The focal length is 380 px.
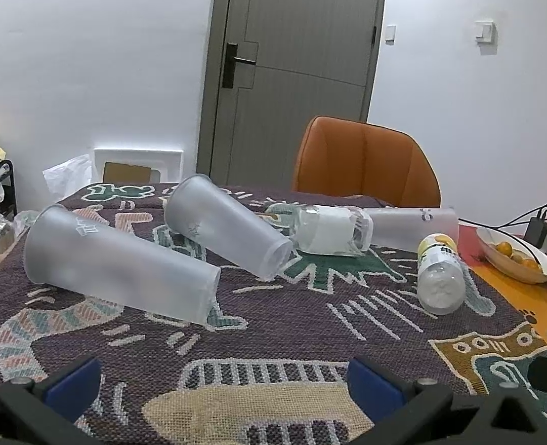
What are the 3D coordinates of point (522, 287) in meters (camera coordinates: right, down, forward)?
(0.456, 0.099, 0.568)

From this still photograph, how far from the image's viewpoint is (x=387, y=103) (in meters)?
1.752

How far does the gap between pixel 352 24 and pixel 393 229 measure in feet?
5.261

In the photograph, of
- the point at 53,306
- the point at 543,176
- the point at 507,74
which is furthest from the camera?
the point at 507,74

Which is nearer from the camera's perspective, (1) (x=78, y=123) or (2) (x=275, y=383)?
(2) (x=275, y=383)

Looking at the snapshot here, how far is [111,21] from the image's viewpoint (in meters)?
1.478

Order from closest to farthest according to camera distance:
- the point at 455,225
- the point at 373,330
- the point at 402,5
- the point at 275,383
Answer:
the point at 275,383
the point at 373,330
the point at 455,225
the point at 402,5

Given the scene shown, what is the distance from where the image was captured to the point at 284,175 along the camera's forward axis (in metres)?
1.970

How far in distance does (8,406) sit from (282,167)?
192.1cm

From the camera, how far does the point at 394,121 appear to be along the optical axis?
5.554 ft

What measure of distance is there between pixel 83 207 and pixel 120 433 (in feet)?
1.380

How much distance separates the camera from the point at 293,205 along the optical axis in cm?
66.0

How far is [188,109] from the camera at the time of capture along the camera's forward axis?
1.738m

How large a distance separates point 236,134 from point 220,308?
61.97 inches

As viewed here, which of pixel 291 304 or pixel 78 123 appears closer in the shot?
pixel 291 304

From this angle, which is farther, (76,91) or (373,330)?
(76,91)

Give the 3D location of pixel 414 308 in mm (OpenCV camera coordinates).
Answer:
(169, 97, 417)

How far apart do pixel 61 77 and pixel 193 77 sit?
640mm

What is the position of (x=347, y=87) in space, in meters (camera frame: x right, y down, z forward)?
(0.400, -0.710, 1.870)

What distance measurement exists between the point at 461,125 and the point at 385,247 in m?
0.954

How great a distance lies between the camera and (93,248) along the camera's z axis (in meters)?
0.314

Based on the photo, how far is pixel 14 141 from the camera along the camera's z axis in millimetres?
1550

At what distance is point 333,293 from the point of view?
0.422 metres
